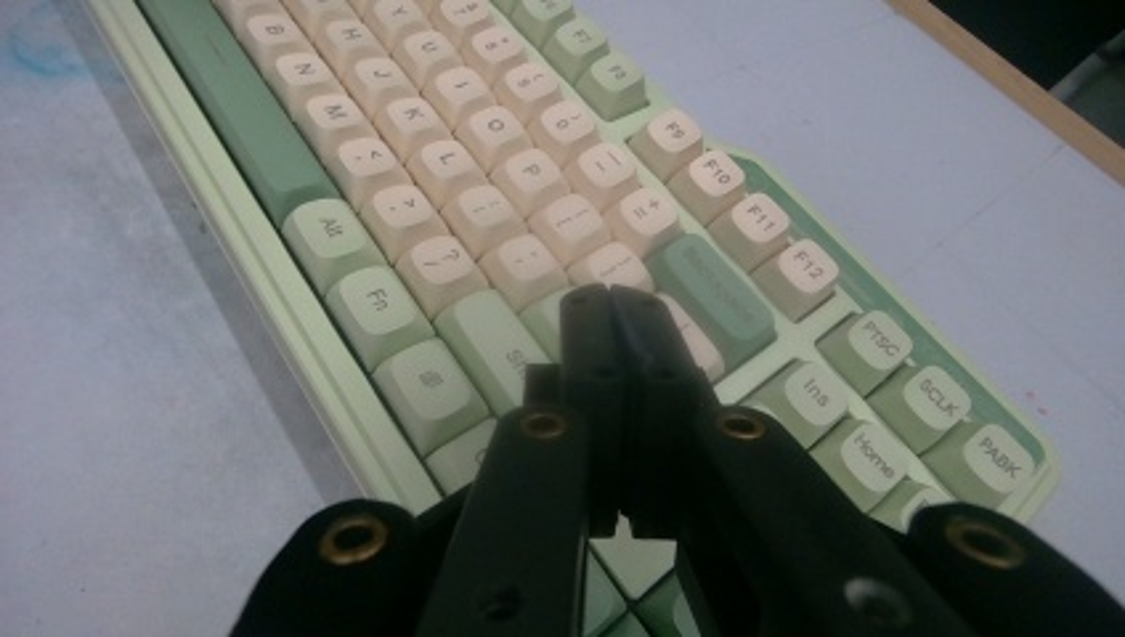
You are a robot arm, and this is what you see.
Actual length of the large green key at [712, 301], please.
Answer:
about 3.6 cm
